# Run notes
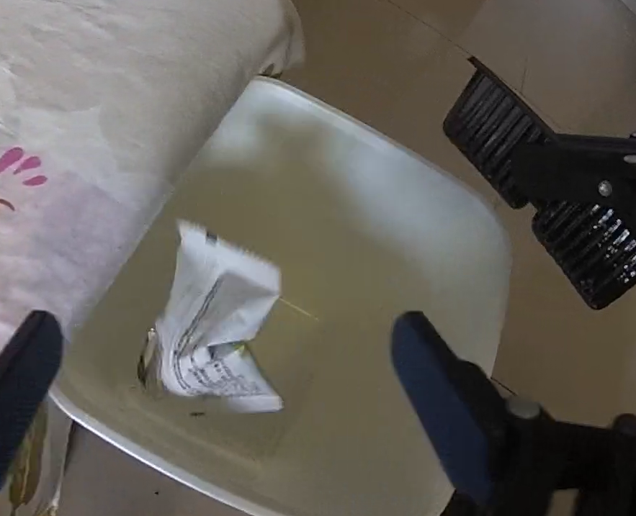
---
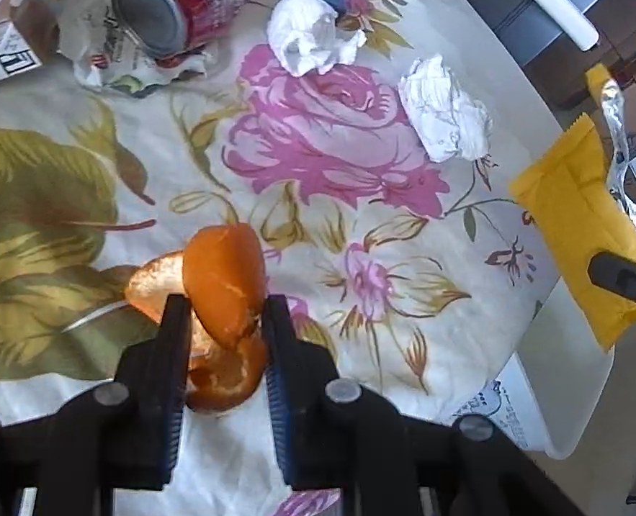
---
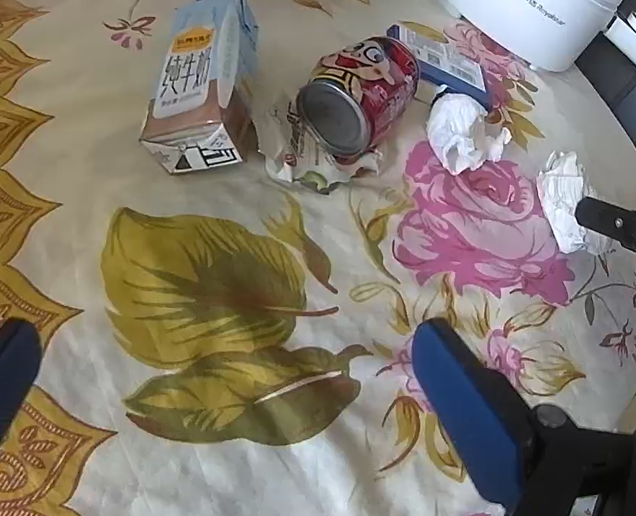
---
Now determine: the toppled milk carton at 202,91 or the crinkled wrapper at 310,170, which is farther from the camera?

The crinkled wrapper sits farther back.

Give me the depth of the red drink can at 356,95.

Estimated at 23.0 cm.

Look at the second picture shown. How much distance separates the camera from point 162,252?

18.8 cm.

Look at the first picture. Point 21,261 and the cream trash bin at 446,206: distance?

About 24.9 cm.

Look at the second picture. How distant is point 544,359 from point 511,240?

It's about 33.7 cm.

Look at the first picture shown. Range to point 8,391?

Looks like 7.0 cm.

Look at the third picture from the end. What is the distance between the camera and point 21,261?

Its depth is about 12.8 cm.

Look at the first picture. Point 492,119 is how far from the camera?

Point 492,119 sits about 15.2 cm away.

